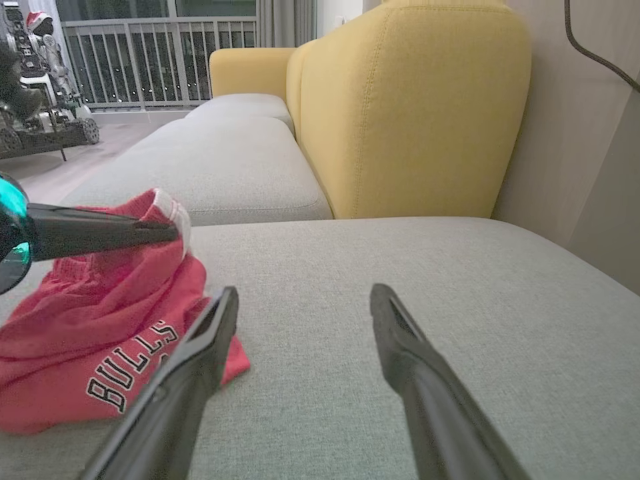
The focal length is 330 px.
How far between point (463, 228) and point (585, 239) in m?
0.217

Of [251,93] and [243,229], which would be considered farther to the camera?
[251,93]

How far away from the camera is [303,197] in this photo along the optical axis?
2.239 ft

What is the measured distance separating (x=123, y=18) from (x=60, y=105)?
59.56 inches

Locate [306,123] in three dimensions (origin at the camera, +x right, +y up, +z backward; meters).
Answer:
(-0.050, 0.410, -1.200)

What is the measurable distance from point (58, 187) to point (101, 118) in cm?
225.8

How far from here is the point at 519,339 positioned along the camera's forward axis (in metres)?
0.273

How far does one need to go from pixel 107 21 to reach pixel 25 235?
4.350 meters

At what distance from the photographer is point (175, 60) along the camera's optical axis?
3.532 meters

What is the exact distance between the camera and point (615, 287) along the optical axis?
1.157 ft

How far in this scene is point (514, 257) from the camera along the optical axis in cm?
40.2

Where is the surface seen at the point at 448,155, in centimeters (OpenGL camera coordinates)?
(22.4, 14.7, -60.4)

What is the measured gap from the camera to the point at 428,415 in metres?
0.065

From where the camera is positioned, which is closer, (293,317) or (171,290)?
(171,290)

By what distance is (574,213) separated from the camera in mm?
524

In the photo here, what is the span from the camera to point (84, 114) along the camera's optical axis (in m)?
2.683

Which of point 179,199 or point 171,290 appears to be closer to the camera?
point 171,290

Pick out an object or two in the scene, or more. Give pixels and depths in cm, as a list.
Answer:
- sofa seat (405,279): 34.0 cm
- garment (92,347): 18.4 cm
